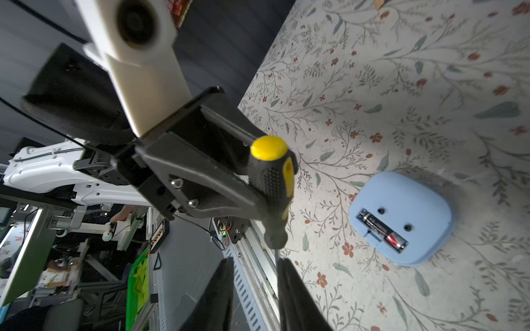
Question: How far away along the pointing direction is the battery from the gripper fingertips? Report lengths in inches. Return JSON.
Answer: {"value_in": 3.9}

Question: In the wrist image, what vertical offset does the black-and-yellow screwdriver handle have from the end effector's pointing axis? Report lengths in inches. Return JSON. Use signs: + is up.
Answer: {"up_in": 1.8}

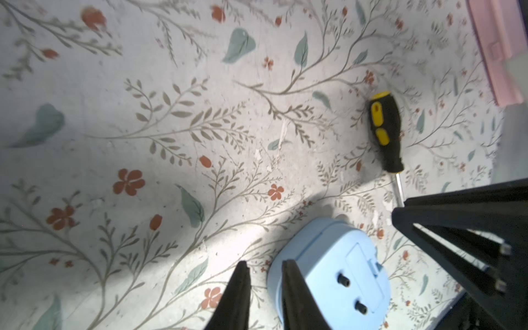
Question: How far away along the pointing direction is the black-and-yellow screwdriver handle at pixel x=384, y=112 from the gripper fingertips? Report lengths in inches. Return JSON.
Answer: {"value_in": 4.8}

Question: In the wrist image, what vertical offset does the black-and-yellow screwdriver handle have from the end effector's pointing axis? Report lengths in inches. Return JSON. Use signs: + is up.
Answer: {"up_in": 1.9}

